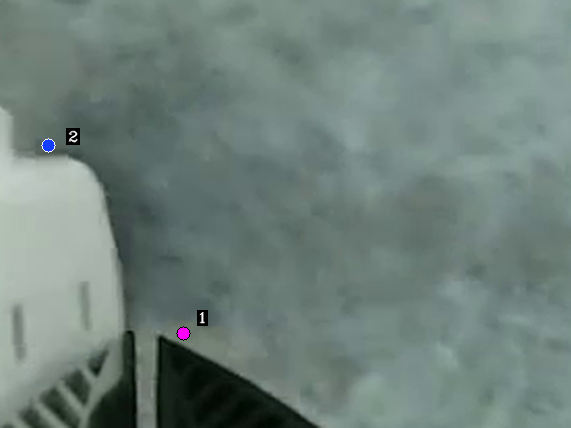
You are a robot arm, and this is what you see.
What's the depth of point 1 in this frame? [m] approximately 0.133m
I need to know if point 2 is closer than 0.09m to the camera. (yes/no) no
